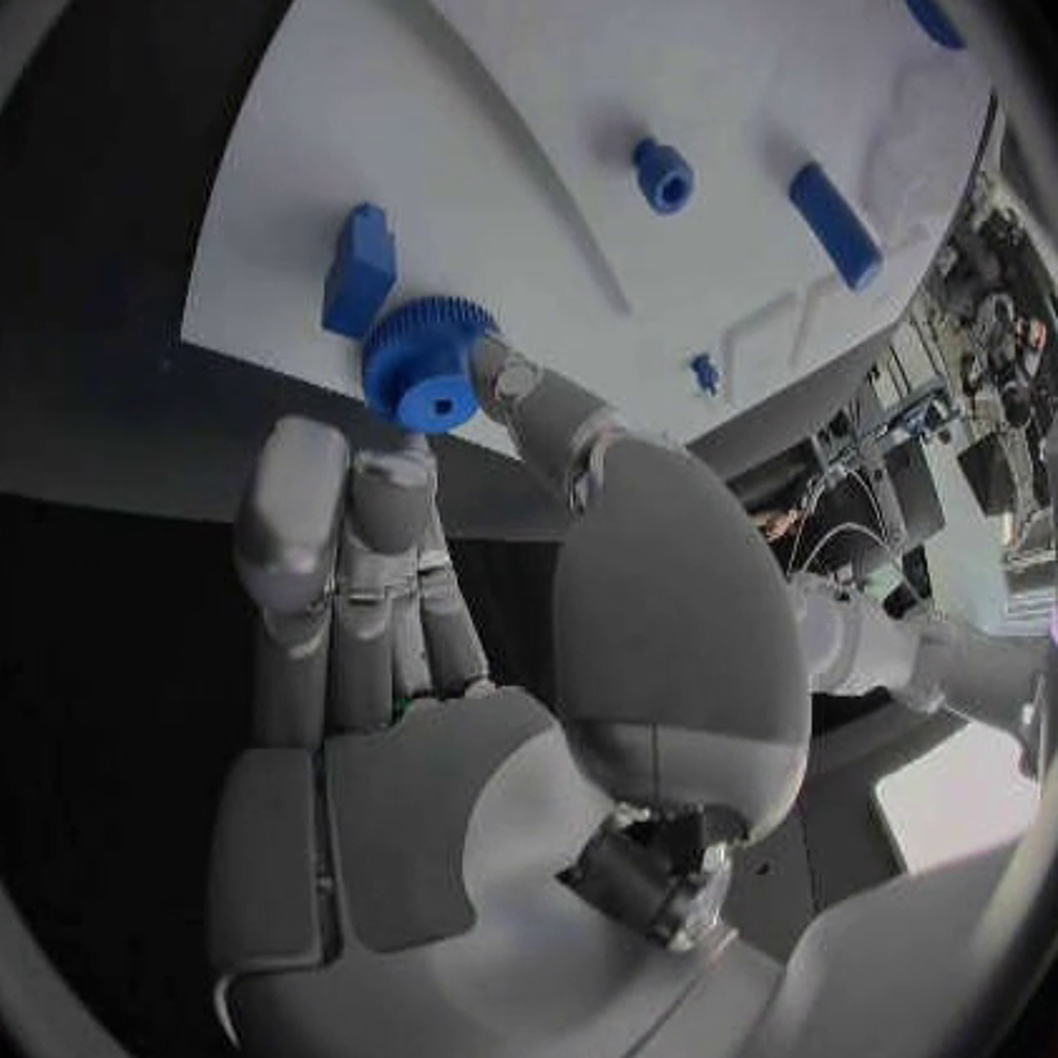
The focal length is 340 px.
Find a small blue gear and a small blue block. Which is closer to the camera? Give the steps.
Small blue gear: at (415, 365), depth ≈ 11.5 cm
Small blue block: at (360, 277), depth ≈ 6.9 cm
Comparison: 6.9 < 11.5
Answer: small blue block
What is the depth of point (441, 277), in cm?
10.7
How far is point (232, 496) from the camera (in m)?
0.194
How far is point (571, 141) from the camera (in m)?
0.065
